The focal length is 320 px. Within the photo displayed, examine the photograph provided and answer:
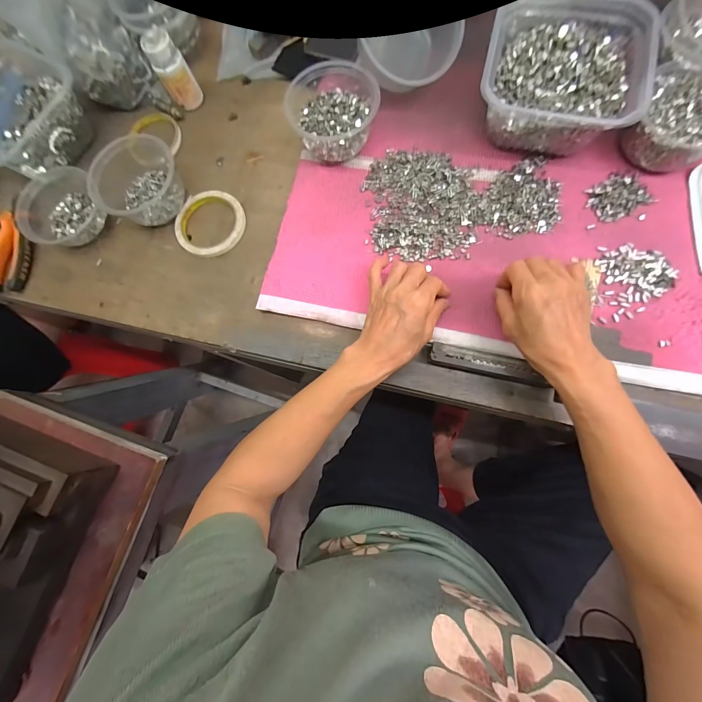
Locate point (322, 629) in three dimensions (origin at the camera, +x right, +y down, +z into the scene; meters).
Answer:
(-0.019, 0.185, 0.215)

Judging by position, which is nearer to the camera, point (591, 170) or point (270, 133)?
point (591, 170)

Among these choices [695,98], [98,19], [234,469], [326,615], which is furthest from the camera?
[98,19]

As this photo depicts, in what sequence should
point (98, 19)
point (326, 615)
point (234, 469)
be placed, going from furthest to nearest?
1. point (98, 19)
2. point (234, 469)
3. point (326, 615)

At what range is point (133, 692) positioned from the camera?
0.158m

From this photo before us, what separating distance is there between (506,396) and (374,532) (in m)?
0.240

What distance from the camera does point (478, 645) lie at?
0.241 m

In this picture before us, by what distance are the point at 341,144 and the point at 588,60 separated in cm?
30.7

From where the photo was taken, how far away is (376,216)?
1.391ft

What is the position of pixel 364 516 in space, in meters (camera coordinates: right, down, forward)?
(0.018, 0.229, 0.445)

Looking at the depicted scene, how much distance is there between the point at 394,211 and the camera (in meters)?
0.421

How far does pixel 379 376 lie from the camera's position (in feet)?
1.091

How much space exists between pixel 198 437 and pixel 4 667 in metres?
0.827

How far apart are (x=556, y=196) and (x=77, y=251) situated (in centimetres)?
64.9

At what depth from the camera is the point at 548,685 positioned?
0.725 feet

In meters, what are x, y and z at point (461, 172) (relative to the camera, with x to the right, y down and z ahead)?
(0.145, -0.233, 0.422)

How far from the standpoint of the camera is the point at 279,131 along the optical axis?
47.3 centimetres

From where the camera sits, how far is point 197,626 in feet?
0.635

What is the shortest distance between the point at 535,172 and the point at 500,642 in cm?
49.2

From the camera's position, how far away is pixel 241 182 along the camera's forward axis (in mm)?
471

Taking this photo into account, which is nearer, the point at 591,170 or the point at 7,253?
the point at 591,170

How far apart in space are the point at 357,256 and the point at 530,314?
216 mm
